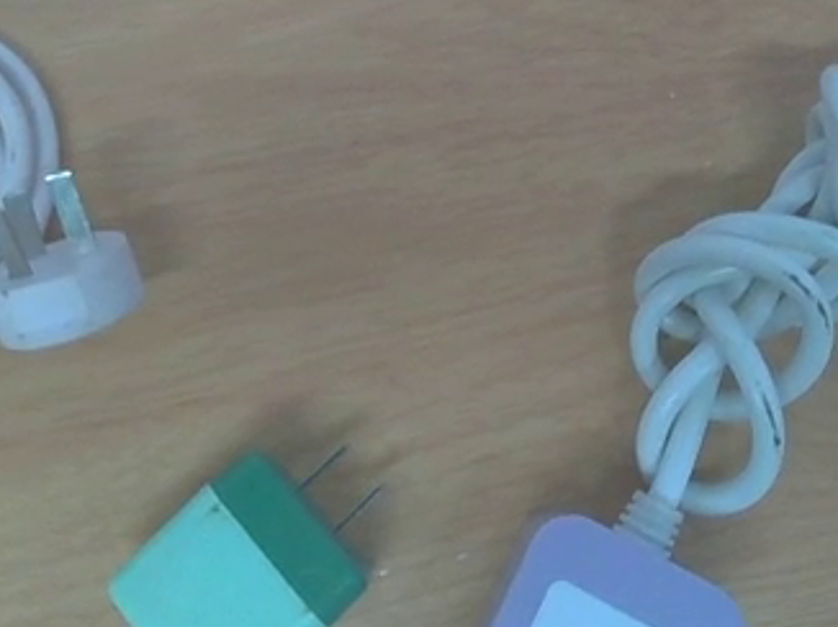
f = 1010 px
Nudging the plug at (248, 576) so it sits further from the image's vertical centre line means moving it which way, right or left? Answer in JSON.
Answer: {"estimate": "left"}
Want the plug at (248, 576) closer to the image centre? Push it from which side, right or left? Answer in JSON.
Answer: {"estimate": "left"}
